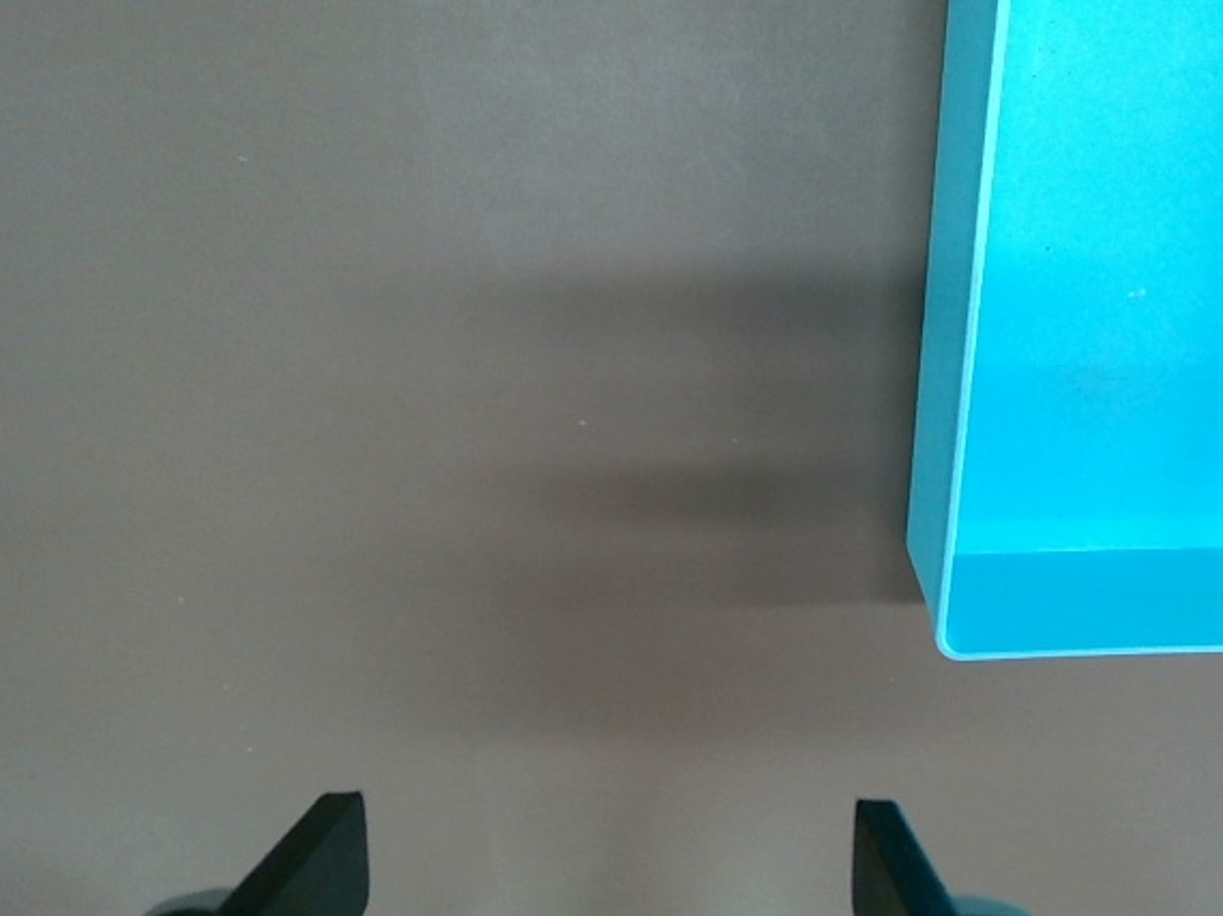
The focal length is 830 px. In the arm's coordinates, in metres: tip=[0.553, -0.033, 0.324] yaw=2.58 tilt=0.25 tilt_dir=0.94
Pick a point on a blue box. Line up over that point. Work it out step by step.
Blue box: pixel (1131, 481)
Where the gripper would land: (656, 413)
Error right in the image ~ 0.276 m
Error up in the image ~ -0.041 m
Image right, in the arm's axes = (cos(yaw), sin(yaw)) = (cos(2.58), sin(2.58)) = (-0.846, 0.533)
Image up, in the arm's axes = (-sin(yaw), cos(yaw)) = (-0.533, -0.846)
Move = error right * image right + error up * image up = 0.276 * (-0.846, 0.533) + (-0.041) * (-0.533, -0.846) = (-0.212, 0.182) m
Target = tip + move = (0.553, -0.033) + (-0.212, 0.182) = (0.341, 0.149) m
Length of the move = sqrt((-0.212)**2 + 0.182**2) = 0.279 m
Already lined up (within 0.02 m)? 0.279 >= 0.02, so no
